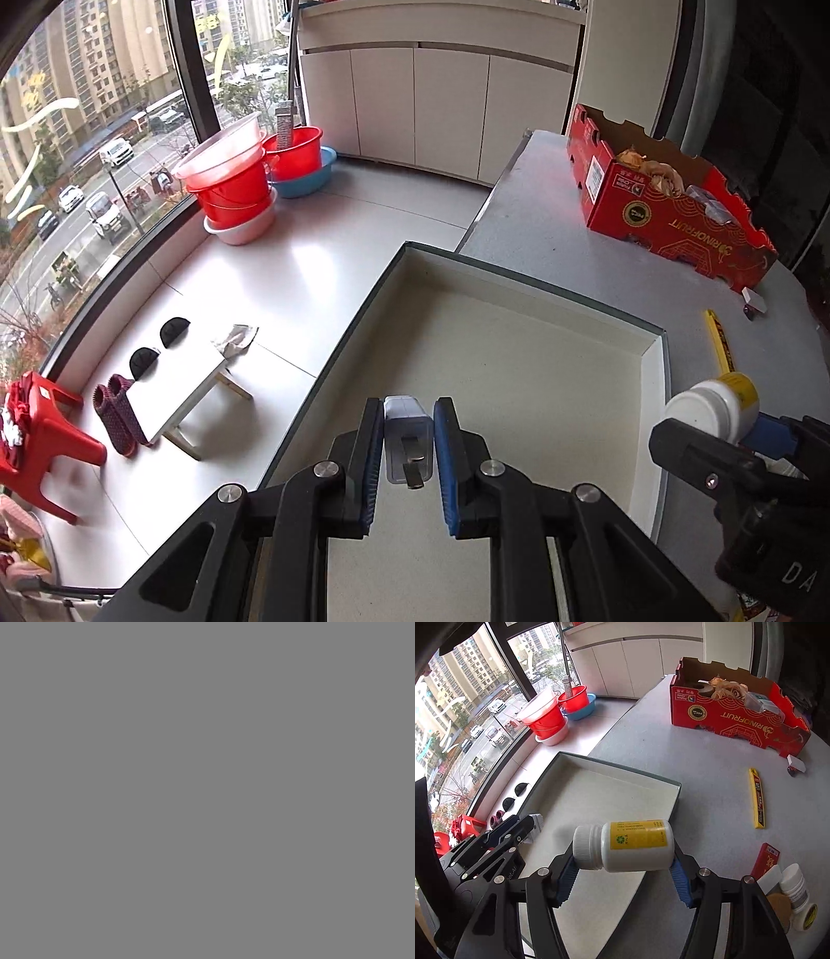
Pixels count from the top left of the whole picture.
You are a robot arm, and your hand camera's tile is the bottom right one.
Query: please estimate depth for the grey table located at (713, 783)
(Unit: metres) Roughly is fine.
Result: ~0.21 metres
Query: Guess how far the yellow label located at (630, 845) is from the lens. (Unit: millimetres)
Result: ~89 millimetres
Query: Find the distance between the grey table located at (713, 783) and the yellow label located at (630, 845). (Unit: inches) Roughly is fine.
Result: ~7 inches
